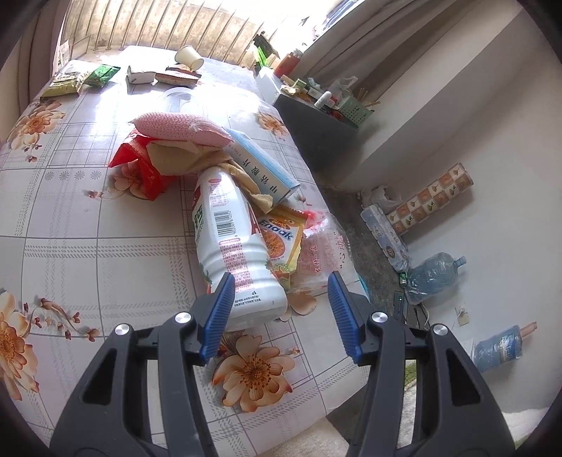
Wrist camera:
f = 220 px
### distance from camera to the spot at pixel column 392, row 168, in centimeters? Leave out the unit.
136.9

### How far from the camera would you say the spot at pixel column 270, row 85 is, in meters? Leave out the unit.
0.858

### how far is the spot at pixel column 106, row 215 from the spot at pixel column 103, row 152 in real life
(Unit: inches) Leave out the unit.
3.9

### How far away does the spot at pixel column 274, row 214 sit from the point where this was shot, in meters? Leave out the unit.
0.279

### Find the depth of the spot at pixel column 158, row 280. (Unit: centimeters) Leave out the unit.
17.5

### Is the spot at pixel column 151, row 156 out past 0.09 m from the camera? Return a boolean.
True

